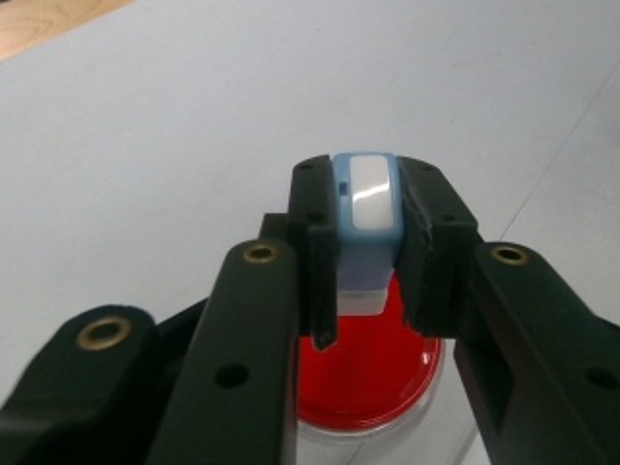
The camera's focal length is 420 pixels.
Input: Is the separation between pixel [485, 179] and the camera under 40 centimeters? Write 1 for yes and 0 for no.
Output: 1
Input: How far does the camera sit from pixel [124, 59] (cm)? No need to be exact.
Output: 27 centimeters
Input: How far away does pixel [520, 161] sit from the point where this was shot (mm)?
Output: 232 millimeters
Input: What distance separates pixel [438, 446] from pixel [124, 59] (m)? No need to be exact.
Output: 0.27 meters
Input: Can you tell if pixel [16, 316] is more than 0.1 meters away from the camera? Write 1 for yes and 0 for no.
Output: 1
